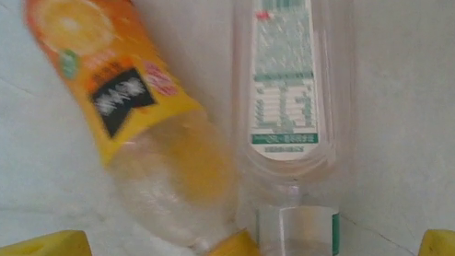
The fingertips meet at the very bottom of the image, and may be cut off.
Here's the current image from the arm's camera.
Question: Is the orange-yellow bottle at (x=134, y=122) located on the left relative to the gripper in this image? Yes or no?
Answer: yes

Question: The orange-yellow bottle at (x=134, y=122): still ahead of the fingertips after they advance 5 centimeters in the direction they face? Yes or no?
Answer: yes

